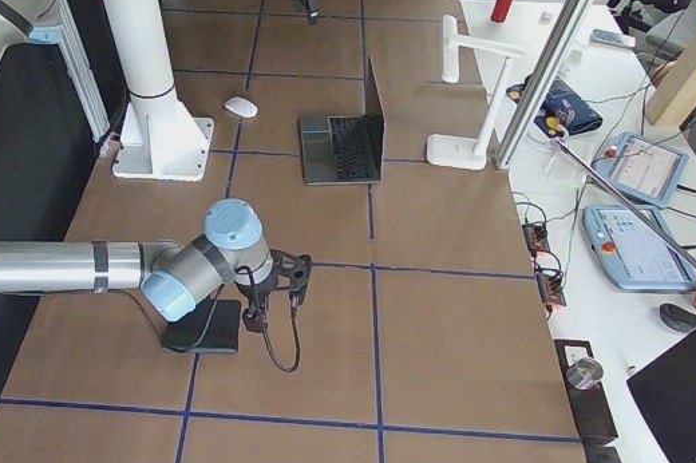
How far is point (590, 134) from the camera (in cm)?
170.0
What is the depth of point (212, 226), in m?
0.69
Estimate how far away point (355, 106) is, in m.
1.62
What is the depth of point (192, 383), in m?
1.06
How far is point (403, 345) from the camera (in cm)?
111.6
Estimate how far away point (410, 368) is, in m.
1.08
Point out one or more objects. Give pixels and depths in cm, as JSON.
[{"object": "grey laptop", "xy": [350, 147], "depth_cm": 149.5}, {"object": "black desk mouse", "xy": [675, 317], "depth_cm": 124.9}, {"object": "metal cup", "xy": [586, 372], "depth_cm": 109.2}, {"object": "white desk lamp", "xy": [442, 151], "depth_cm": 145.4}, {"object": "blue space pattern pouch", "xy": [562, 111], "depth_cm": 171.9}, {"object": "white computer mouse", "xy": [244, 107], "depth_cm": 157.1}]
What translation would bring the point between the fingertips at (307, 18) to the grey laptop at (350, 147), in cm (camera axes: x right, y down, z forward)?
13.5, 33.8, 10.6
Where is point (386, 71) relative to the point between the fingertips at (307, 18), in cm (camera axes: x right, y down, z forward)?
29.5, 1.0, 34.0
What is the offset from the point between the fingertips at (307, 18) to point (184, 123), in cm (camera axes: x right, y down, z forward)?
-34.8, 29.5, 0.9
